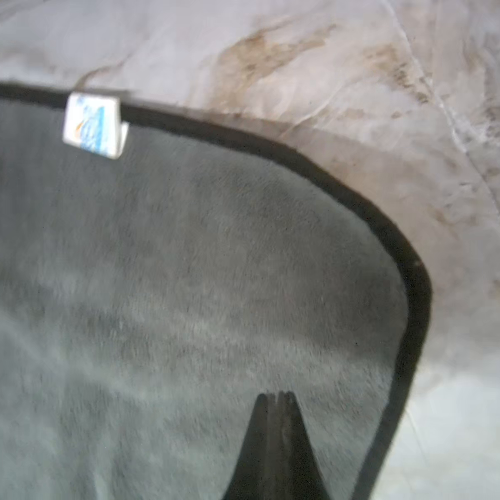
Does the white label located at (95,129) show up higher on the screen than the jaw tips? yes
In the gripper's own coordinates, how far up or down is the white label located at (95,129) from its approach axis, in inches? 2.9 up
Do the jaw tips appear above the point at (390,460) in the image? yes
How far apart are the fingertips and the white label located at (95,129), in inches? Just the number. 5.8
